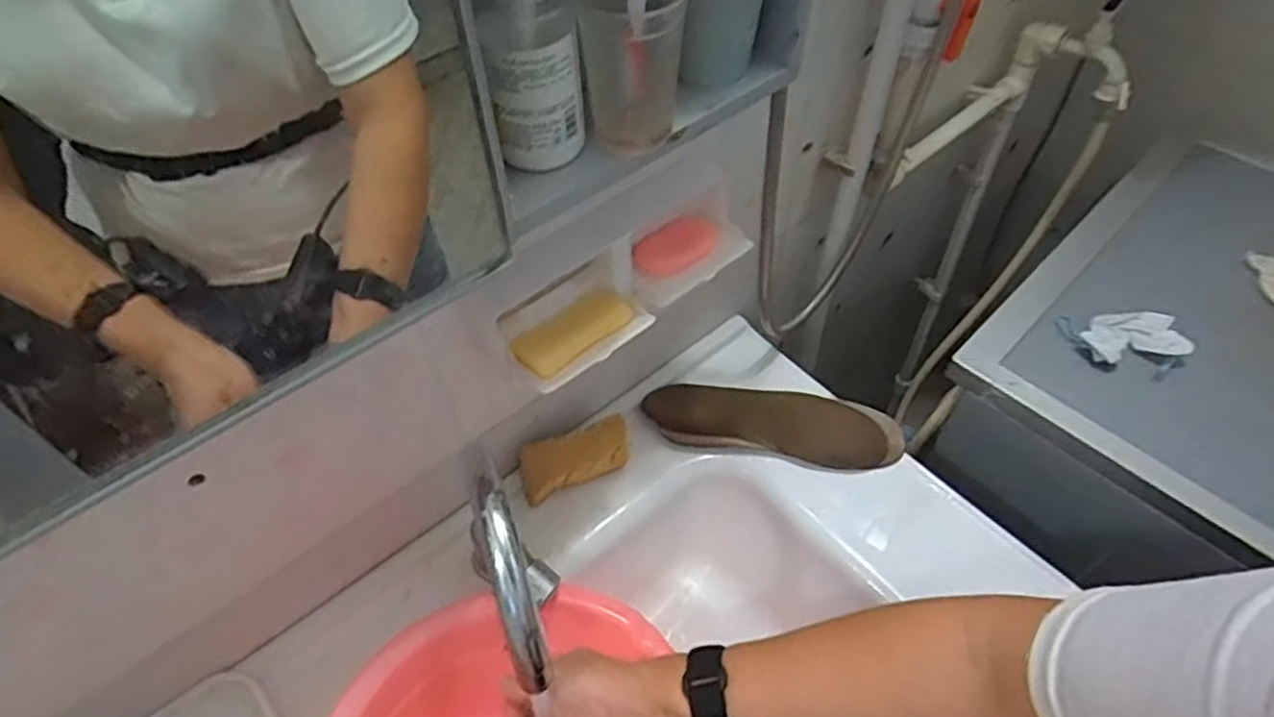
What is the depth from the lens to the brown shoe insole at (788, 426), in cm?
81.6
